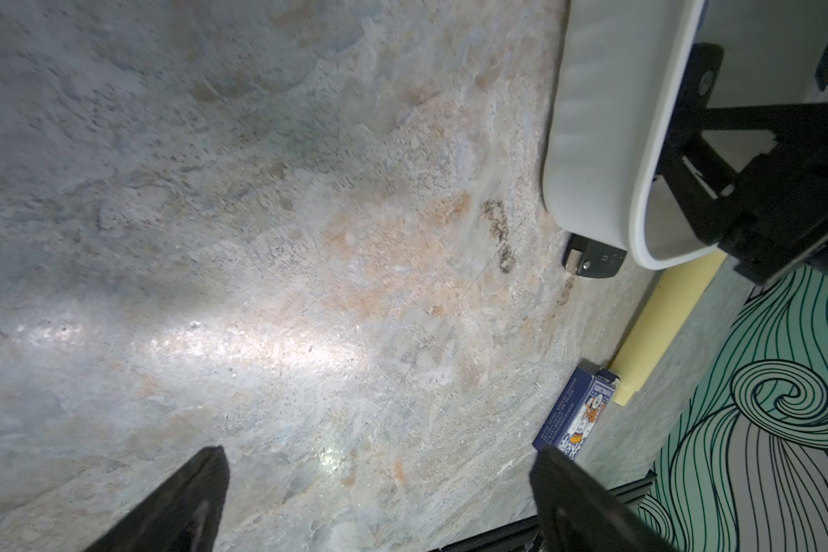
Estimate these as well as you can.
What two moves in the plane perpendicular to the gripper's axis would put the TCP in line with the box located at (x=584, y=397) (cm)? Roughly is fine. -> 20 cm right; 14 cm down
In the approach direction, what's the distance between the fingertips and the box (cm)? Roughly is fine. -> 16 cm
